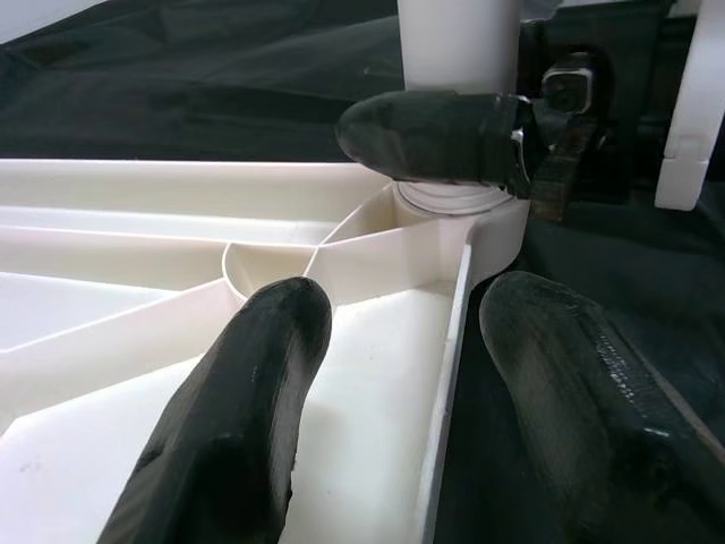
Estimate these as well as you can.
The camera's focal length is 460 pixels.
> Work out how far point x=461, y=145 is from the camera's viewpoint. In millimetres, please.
131 millimetres
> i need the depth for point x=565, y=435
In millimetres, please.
65 millimetres
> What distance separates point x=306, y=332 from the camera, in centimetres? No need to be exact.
8 centimetres
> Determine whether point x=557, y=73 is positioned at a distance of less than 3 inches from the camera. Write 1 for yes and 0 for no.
0
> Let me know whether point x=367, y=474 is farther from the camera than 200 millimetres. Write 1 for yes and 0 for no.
0
